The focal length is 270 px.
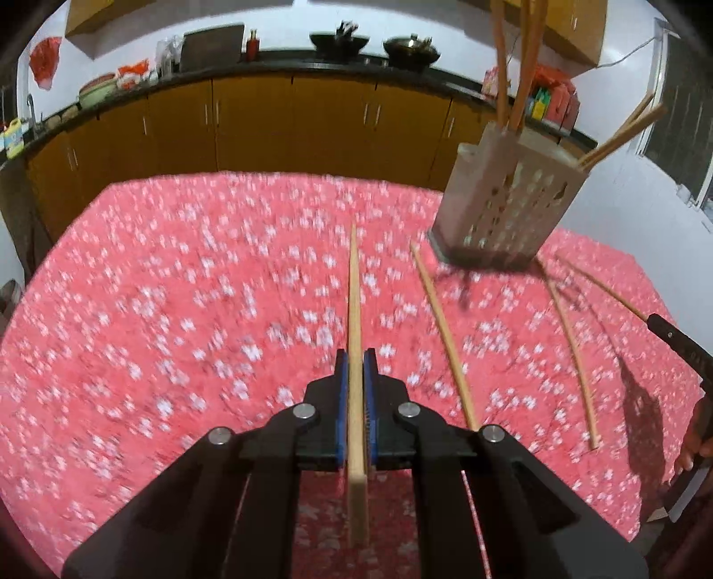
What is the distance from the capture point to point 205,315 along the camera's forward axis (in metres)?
0.180

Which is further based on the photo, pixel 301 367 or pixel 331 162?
pixel 331 162

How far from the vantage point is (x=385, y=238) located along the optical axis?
272mm

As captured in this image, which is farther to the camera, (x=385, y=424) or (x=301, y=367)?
(x=301, y=367)

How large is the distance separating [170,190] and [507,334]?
42.3 centimetres

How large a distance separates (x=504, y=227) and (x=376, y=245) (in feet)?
0.417

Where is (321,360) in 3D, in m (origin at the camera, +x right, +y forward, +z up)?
(-0.022, 0.173, -0.045)

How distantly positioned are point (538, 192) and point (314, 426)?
0.251 m

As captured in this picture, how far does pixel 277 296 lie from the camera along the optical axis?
0.203 meters

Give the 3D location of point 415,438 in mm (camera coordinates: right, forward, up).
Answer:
(16, 64, -39)

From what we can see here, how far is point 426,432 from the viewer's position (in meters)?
0.064

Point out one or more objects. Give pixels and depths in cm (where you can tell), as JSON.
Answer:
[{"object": "red floral tablecloth", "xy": [178, 311], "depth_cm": 17.7}, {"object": "wooden chopstick", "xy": [354, 290]}, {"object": "beige perforated utensil holder", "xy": [508, 209], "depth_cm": 21.1}]

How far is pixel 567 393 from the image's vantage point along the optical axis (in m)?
0.174

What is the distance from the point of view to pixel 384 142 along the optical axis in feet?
3.937

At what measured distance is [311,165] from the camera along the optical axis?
1.264 m

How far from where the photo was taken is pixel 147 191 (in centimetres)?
28.2

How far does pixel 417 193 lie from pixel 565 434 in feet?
1.083

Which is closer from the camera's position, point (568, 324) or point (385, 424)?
point (385, 424)
